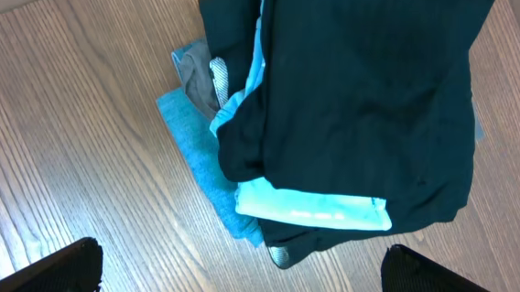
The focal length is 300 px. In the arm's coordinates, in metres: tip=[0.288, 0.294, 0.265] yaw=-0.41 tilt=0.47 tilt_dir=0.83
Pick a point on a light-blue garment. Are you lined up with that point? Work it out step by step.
Light-blue garment: pixel (318, 209)
Spot straight below the gripper: (209, 177)
Error right in the image ≈ 0.100 m
Error up in the image ≈ -0.025 m
Image right, in the arm's axes = (cos(yaw), sin(yaw)) = (cos(-0.41), sin(-0.41)) = (0.917, -0.399)
Image up, in the arm's axes = (-sin(yaw), cos(yaw)) = (0.399, 0.917)
Move = error right · image right + error up · image up = 0.100 · (0.917, -0.399) + (-0.025) · (0.399, 0.917) = (0.082, -0.063) m
New position = tip + move = (0.288, 0.294) + (0.082, -0.063) = (0.370, 0.231) m
Distance to move = √(0.082² + (-0.063)²) = 0.103 m
Lined up (within 0.02 m)? 0.103 ≥ 0.02, so no
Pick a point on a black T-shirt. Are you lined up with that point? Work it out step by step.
Black T-shirt: pixel (372, 103)
Spot straight below the gripper: (209, 177)
Error right in the image ≈ 0.128 m
Error up in the image ≈ 0.070 m
Image right, in the arm's axes = (cos(yaw), sin(yaw)) = (cos(-0.41), sin(-0.41)) = (0.917, -0.399)
Image up, in the arm's axes = (-sin(yaw), cos(yaw)) = (0.399, 0.917)
Move = error right · image right + error up · image up = 0.128 · (0.917, -0.399) + 0.070 · (0.399, 0.917) = (0.145, 0.013) m
New position = tip + move = (0.288, 0.294) + (0.145, 0.013) = (0.433, 0.307) m
Distance to move = √(0.145² + 0.013²) = 0.146 m
Lined up (within 0.02 m)? 0.146 ≥ 0.02, so no
